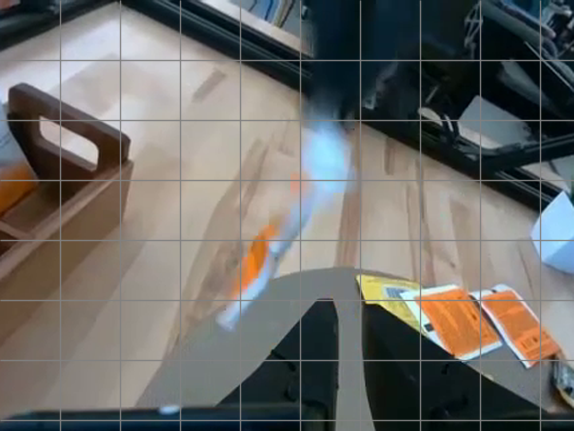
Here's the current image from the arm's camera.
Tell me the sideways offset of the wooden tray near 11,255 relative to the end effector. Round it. 14 centimetres left
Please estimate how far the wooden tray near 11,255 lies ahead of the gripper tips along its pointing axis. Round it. Approx. 8 centimetres
